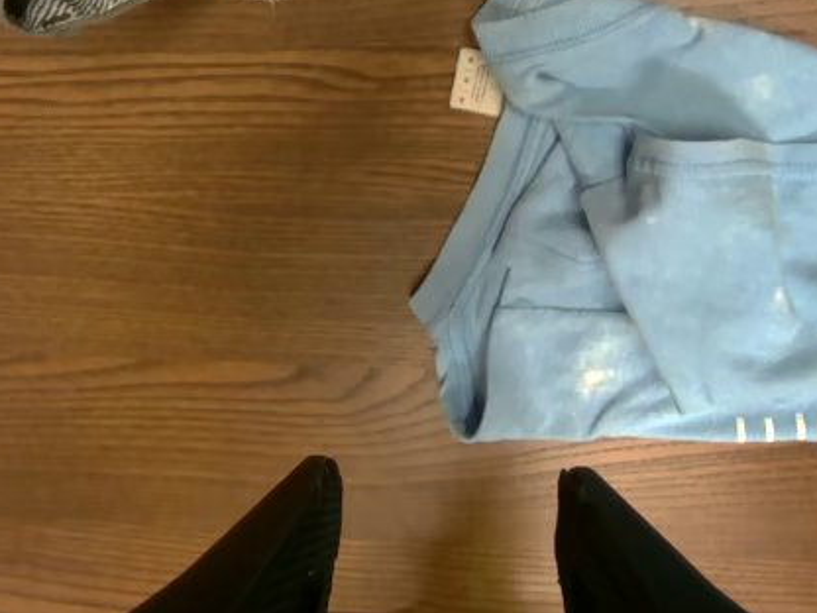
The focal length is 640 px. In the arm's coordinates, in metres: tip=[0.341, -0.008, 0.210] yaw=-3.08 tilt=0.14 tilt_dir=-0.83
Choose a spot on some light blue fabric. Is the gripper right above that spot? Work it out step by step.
Light blue fabric: pixel (757, 262)
Going straight down, the gripper lands at: (491, 179)
Error right in the image ≈ 0.126 m
Error up in the image ≈ -0.036 m
Image right, in the arm's axes = (cos(yaw), sin(yaw)) = (cos(-3.08), sin(-3.08)) = (-0.998, -0.062)
Image up, in the arm's axes = (-sin(yaw), cos(yaw)) = (0.062, -0.998)
Move = error right × image right + error up × image up = 0.126 × (-0.998, -0.062) + (-0.036) × (0.062, -0.998) = (-0.128, 0.028) m
Target = tip + move = (0.341, -0.008) + (-0.128, 0.028) = (0.213, 0.020) m
Distance to move = √((-0.128)² + 0.028²) = 0.131 m
Lined up (within 0.02 m)? 0.131 ≥ 0.02, so no
